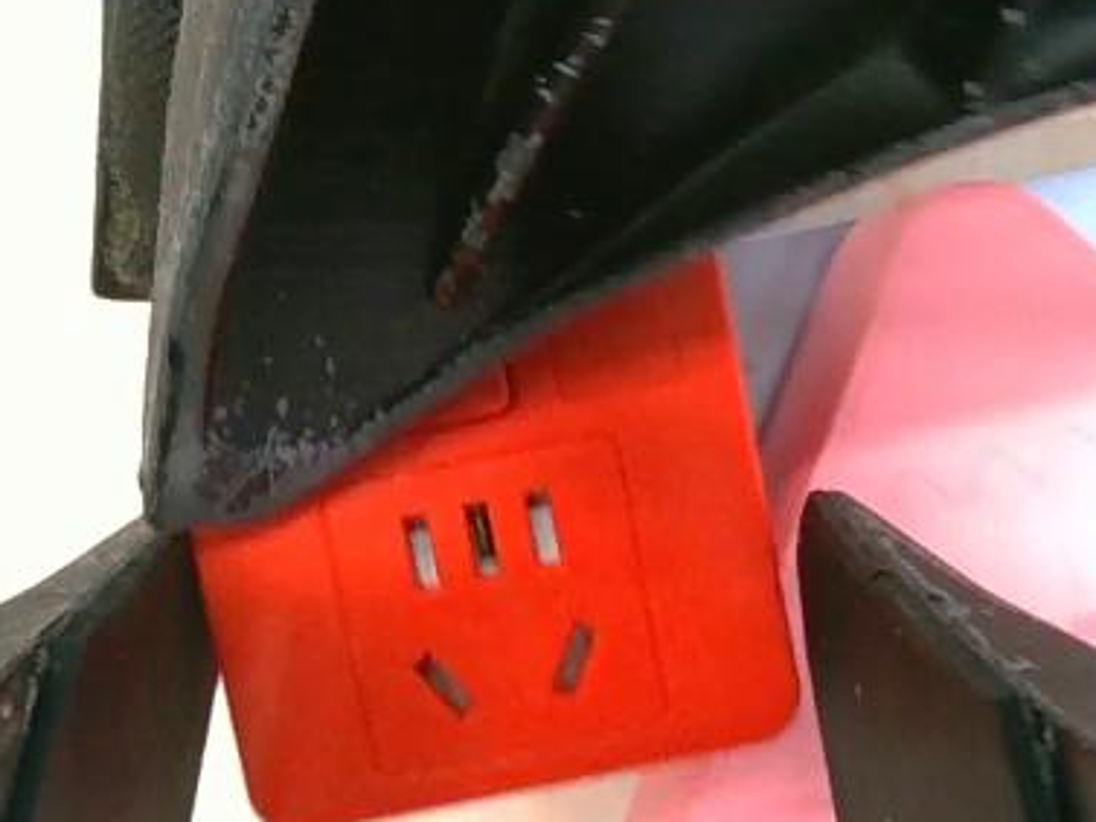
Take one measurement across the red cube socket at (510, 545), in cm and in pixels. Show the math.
Actual size: about 5.8 cm
Opposite edges: (207, 608), (762, 494)
Apparent size = sqrt((762 - 207)^2 + (608 - 494)^2) = 567 px
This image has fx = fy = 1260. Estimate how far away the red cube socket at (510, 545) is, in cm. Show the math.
Distance from the camera = focal length * actual size / apparent size = 1260 * 5.8 / 567 = 12.9 cm
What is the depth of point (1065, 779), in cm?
7.7
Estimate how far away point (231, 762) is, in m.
0.216
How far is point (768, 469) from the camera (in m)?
0.170
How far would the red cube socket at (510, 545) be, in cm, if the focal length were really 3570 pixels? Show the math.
Distance from the camera = focal length * actual size / apparent size = 3570 * 5.8 / 567 = 36.5 cm
